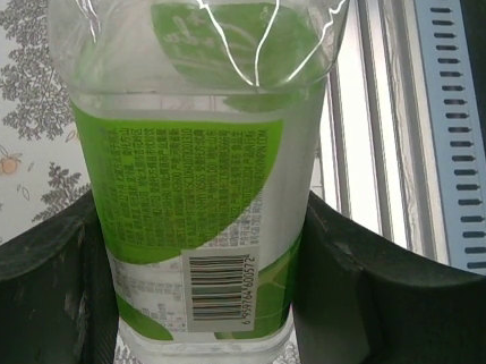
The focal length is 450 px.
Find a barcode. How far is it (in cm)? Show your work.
Location: (221, 280)
Edges: (186, 291), (255, 288)
Span in the image = sqrt((255 - 186)^2 + (291 - 288)^2) = 69 px
Real span ≈ 1.6 cm
Depth = focal length * real span / span in the image = 450 * 1.6 / 69 = 10.4 cm
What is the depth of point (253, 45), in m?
0.073
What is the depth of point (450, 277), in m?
0.066
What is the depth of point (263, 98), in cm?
7.5
